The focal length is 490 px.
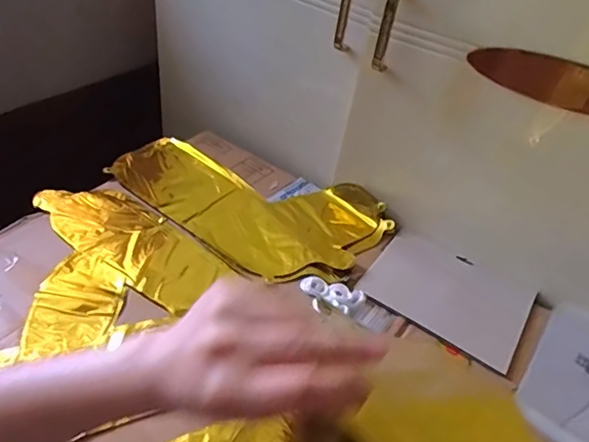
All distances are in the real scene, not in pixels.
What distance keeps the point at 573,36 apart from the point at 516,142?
0.145 metres

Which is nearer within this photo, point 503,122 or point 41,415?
point 41,415

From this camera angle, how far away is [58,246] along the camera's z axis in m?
0.671

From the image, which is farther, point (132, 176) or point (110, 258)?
point (132, 176)

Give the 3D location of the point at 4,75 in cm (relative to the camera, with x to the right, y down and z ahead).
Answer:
(-53.0, -26.6, 85.0)

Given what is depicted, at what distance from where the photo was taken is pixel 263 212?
0.735m

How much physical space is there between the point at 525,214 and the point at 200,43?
81.0cm

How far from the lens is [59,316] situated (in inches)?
22.11

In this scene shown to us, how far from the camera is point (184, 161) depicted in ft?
2.668

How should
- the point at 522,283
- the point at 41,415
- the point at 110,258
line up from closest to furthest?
the point at 41,415 → the point at 110,258 → the point at 522,283

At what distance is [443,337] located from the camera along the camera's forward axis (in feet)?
2.057

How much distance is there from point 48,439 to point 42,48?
773 millimetres

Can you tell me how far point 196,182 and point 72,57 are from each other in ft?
1.350

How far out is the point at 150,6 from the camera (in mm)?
944

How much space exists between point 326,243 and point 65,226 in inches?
14.29

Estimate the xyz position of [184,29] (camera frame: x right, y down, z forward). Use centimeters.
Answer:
(-24.8, -43.0, 107.4)

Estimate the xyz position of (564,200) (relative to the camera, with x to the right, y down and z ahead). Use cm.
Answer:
(34.7, -2.7, 66.4)

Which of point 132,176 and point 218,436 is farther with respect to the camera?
point 132,176

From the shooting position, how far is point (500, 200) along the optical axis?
0.688m

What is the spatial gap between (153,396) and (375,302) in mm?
402

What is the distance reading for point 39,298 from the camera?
563 millimetres

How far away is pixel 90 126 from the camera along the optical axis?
1.054 metres

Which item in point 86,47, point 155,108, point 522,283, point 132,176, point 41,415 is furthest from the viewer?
point 155,108
